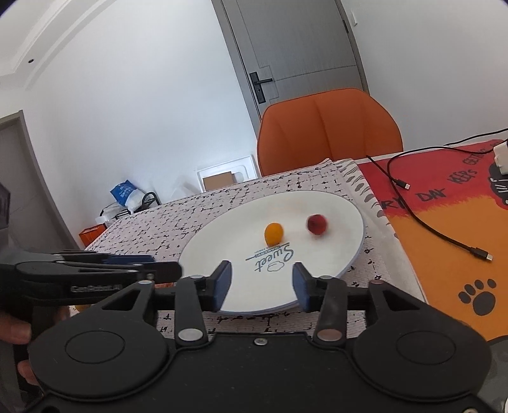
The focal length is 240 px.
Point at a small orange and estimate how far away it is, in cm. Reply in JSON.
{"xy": [274, 233], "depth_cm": 28.5}
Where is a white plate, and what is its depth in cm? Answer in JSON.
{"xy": [262, 286], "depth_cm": 23.2}
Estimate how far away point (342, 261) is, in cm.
19.3
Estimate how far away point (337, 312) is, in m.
0.068
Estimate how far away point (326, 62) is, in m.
1.381
